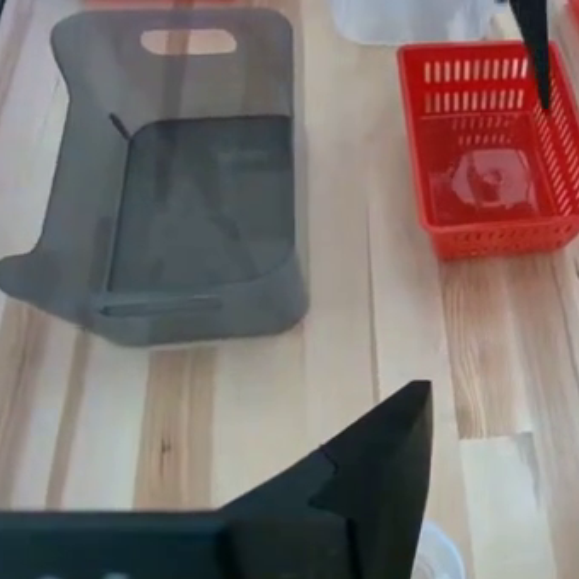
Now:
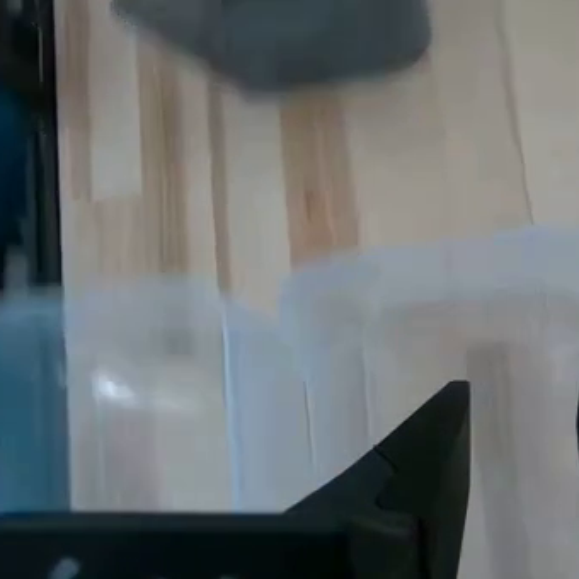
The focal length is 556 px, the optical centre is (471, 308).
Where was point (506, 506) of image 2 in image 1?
out of view
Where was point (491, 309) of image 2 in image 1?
hidden
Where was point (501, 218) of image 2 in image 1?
hidden
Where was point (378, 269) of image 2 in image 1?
hidden
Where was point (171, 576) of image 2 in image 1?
on the gripper
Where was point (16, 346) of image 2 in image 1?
out of view
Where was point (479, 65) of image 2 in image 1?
[348, 335]
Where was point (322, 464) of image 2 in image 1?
out of view
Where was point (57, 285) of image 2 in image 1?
out of view
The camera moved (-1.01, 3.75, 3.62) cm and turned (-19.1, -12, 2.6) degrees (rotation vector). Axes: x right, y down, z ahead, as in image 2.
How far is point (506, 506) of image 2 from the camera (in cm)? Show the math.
In image 1: out of view, so can't triangulate
Depth by eye ≈ 28.5 cm
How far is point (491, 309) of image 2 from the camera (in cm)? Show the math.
In image 1: hidden, so can't triangulate
Depth by eye ≈ 29.5 cm
